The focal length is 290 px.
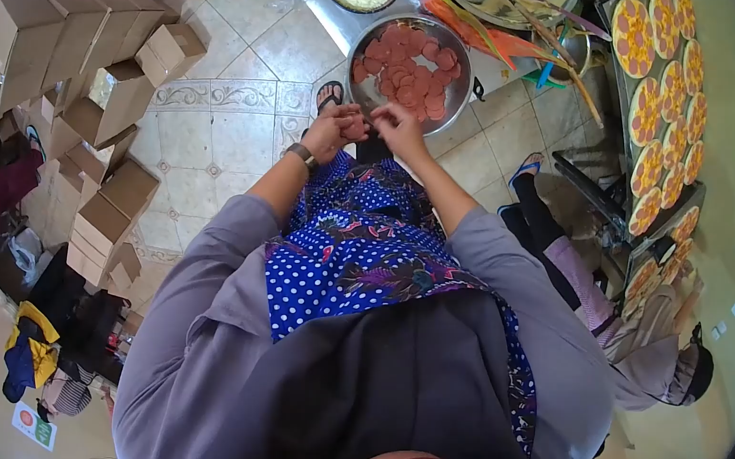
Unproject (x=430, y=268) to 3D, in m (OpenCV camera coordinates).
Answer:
(0.049, 0.030, 0.223)

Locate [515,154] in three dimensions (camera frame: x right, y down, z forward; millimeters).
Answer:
(755, -370, 1311)

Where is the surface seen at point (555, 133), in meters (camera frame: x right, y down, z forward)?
(0.986, -0.481, 1.231)

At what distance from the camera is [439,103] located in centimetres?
59.8

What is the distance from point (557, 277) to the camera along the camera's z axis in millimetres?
916

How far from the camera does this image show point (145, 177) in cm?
121.8

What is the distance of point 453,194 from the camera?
17.54 inches

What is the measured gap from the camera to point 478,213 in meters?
0.422

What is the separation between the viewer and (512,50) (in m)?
0.541

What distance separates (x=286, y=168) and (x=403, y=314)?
0.967ft

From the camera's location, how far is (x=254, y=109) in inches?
43.38

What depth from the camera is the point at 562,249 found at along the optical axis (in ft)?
3.218

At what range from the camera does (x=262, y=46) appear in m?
0.936

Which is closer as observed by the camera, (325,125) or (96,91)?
(325,125)

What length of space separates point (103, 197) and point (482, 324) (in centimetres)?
130.7

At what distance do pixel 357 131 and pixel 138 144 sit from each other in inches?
51.71

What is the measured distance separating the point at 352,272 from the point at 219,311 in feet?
0.350

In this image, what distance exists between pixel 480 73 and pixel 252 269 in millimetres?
652

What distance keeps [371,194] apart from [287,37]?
34.97 inches
